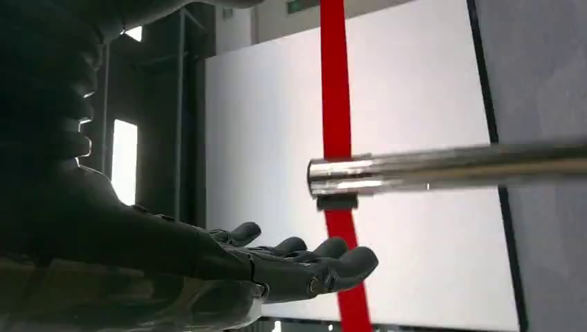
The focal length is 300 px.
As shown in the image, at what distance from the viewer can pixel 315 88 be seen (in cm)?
293.6
